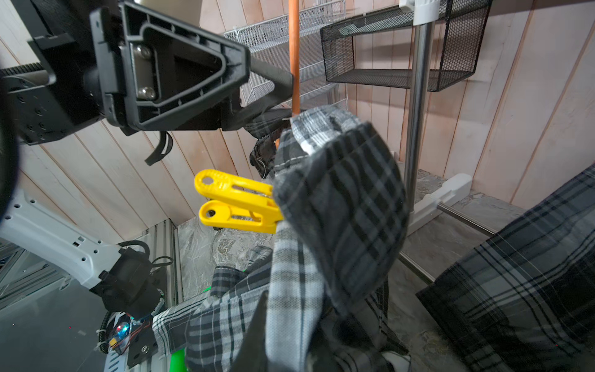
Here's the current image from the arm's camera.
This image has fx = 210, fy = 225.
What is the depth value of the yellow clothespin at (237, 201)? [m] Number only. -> 0.088
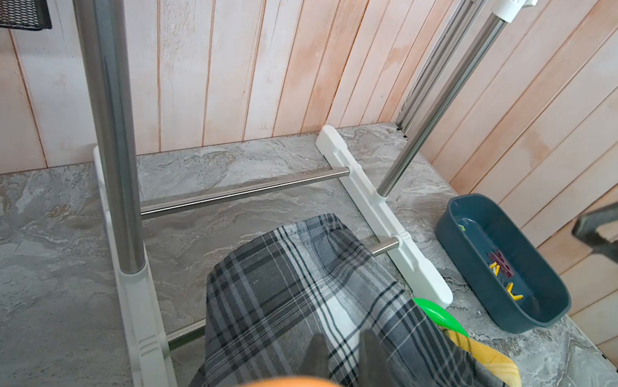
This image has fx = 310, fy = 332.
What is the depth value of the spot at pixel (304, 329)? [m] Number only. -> 0.211
